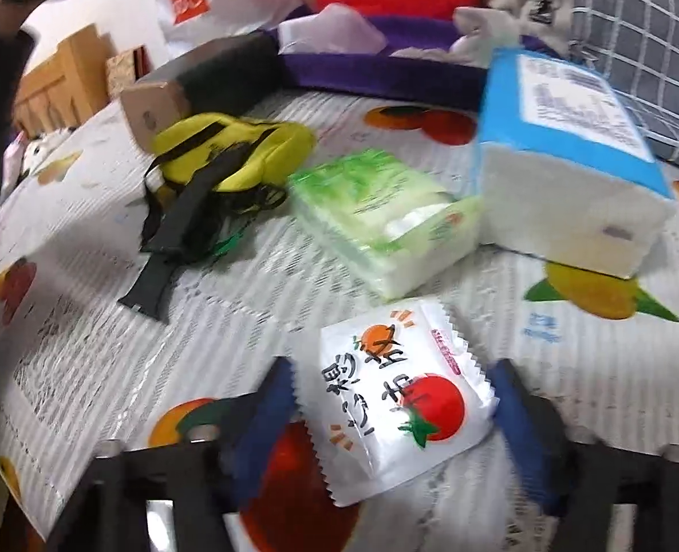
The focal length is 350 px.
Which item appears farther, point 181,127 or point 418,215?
point 181,127

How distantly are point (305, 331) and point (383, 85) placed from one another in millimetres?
217

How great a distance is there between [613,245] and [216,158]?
0.693ft

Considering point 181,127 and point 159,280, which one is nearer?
point 159,280

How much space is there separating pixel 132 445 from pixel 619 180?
0.711 ft

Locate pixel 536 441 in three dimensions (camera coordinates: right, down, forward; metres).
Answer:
(0.044, 0.039, 0.066)

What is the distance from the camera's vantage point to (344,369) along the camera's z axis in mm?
110

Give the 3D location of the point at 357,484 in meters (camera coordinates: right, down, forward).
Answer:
(0.003, 0.064, 0.095)

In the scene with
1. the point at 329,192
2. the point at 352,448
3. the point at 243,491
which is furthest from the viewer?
the point at 329,192

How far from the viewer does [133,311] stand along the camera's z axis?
15.5 centimetres

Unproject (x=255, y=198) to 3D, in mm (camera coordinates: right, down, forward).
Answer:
(-44, -39, 175)

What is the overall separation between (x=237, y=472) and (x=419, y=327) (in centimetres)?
7.1

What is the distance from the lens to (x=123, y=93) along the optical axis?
22.1 centimetres

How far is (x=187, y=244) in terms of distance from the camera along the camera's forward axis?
15.4cm

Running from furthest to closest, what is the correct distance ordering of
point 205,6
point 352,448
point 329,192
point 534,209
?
1. point 205,6
2. point 329,192
3. point 534,209
4. point 352,448

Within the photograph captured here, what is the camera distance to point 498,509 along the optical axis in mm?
86

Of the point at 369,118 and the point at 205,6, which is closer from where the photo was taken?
the point at 369,118

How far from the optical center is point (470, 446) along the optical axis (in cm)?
9.8

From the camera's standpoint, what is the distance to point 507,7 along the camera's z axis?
318mm

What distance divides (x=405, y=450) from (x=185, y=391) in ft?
0.284

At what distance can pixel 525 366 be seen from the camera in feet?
0.375

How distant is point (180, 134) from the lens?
0.202 metres

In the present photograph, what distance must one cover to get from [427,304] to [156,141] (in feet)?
0.634
